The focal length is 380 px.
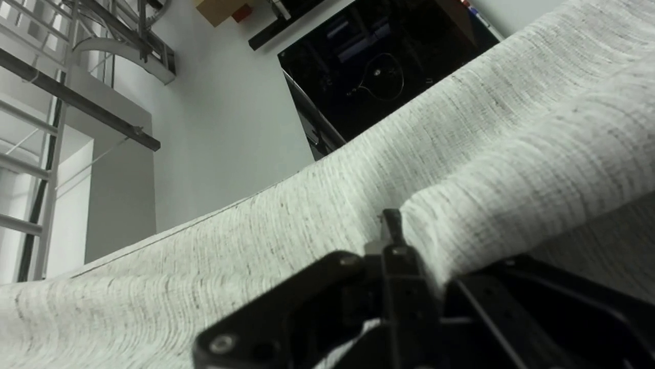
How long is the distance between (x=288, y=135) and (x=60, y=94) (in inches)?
36.45

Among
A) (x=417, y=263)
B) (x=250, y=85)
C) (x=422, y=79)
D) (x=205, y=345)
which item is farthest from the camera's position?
(x=250, y=85)

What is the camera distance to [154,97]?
2428mm

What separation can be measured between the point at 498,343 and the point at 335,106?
1.70m

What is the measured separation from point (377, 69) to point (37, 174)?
1456 mm

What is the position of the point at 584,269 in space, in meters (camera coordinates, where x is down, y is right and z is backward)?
(0.032, 0.098, -0.145)

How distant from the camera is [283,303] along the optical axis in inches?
3.93

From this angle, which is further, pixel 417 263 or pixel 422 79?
pixel 422 79

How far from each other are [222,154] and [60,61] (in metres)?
0.86

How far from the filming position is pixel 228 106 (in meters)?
2.05

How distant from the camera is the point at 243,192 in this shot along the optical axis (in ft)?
5.83

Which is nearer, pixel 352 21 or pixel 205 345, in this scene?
pixel 205 345

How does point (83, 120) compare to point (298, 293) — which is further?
point (83, 120)

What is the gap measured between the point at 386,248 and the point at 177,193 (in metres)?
2.02

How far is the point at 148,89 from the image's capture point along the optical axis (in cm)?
249.9

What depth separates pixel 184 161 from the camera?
2.05 metres

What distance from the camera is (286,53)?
201.8 centimetres

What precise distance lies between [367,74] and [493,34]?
21.05 inches

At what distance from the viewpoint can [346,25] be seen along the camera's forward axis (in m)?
1.88

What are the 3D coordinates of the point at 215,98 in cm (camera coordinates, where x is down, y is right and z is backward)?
(-49.4, -65.1, -213.7)

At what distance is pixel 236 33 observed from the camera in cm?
227.9

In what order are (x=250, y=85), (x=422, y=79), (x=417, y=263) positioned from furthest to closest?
(x=250, y=85) → (x=422, y=79) → (x=417, y=263)

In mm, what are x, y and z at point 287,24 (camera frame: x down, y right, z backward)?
(-864, -227, -2015)
